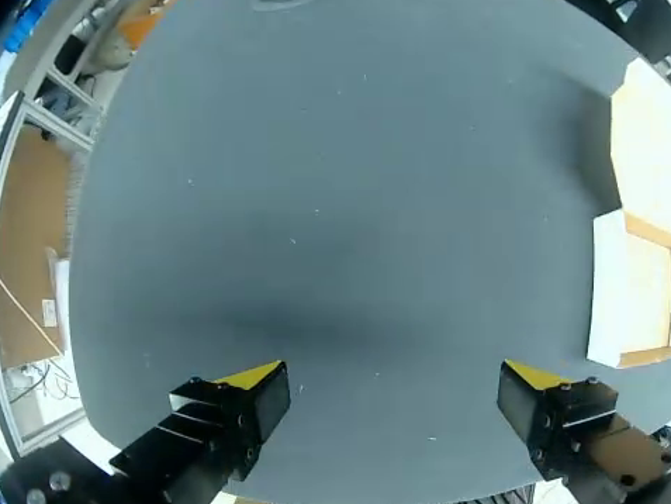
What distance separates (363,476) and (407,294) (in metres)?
0.158

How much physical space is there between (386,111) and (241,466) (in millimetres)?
245

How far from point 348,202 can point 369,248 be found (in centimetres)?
3.7

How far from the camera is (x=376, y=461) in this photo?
0.633ft

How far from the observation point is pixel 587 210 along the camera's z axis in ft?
0.686

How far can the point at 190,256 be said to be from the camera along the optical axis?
214 millimetres

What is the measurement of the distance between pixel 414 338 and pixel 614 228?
0.213 meters

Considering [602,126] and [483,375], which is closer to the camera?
[483,375]

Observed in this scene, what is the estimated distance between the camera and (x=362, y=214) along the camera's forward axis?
21.3 centimetres

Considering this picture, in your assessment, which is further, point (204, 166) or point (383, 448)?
point (204, 166)

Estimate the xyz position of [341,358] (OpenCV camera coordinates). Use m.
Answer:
(0.002, 0.076, 0.203)

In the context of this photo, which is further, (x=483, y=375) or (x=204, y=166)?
(x=204, y=166)

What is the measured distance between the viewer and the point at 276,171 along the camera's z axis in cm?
21.9

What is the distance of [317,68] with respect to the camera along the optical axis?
229 mm

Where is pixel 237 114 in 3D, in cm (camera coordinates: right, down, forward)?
(-8.9, -11.6, 22.6)

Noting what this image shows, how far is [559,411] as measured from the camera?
0.050 m

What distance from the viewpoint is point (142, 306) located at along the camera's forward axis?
0.692 feet

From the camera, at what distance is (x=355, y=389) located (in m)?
0.200

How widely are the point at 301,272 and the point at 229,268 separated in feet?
0.182

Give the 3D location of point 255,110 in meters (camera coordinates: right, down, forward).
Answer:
(-0.072, -0.119, 0.225)

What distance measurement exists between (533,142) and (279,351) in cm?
28.4
